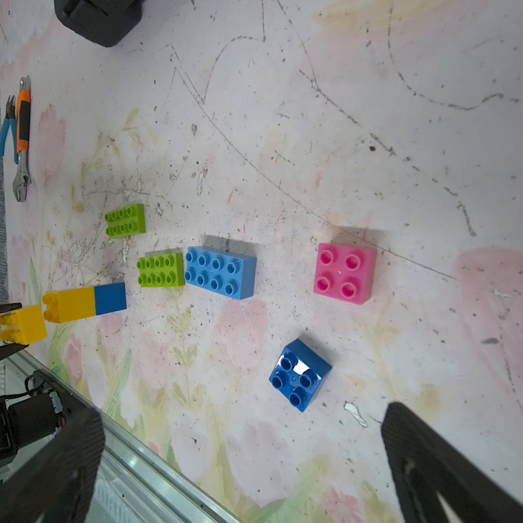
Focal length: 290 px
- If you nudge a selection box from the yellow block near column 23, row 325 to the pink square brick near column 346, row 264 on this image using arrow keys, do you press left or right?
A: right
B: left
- A
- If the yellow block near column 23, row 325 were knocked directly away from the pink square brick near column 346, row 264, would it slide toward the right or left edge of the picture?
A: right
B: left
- B
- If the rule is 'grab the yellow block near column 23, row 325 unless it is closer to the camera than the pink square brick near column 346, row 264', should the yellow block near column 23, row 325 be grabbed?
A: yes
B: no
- A
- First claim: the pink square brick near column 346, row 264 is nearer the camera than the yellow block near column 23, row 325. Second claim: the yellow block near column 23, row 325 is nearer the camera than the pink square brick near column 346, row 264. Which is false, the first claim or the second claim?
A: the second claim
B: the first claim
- A
